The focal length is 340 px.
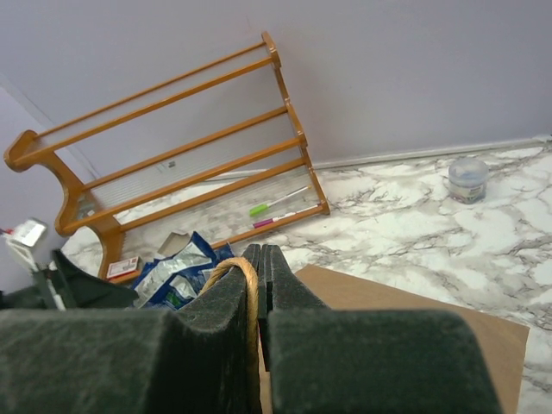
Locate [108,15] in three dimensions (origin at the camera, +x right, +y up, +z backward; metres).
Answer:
(-0.322, 0.366, -0.638)

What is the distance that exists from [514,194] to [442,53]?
0.878ft

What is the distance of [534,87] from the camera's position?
0.581m

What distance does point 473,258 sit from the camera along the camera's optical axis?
0.506 m

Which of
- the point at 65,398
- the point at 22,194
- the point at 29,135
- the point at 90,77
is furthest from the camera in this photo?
the point at 22,194

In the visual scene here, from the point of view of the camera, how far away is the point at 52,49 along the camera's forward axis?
717mm

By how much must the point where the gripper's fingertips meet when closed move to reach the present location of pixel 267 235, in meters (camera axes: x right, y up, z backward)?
(-0.012, -0.034, -0.526)

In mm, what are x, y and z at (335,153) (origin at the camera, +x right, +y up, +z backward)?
(132, 125, -769)

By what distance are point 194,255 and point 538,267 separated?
51.5 cm

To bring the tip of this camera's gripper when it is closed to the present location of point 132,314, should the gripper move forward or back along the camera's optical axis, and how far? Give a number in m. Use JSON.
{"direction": "back", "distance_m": 0.115}

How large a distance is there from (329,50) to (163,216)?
51.8cm

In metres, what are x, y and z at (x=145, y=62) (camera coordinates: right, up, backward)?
(-0.273, 0.302, -0.696)

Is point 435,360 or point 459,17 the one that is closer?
point 435,360

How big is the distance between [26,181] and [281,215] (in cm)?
65.4

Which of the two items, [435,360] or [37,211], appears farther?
[37,211]

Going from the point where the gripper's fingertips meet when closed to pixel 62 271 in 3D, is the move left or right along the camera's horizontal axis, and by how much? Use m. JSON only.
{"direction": "left", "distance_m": 0.257}

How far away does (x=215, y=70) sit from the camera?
1.972ft

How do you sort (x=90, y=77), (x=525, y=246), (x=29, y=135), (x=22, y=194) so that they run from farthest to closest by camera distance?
(x=22, y=194), (x=90, y=77), (x=29, y=135), (x=525, y=246)

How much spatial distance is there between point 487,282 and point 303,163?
43.6cm

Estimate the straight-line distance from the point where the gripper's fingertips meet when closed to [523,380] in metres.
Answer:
0.415

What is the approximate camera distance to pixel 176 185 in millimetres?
607

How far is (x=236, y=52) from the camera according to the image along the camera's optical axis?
1.961ft

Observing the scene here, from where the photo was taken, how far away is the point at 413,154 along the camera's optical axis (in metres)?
0.705

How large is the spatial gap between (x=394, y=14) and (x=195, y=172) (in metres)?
0.436

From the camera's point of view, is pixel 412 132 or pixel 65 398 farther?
pixel 412 132

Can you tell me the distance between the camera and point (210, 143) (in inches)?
27.31

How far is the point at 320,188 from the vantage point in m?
0.666
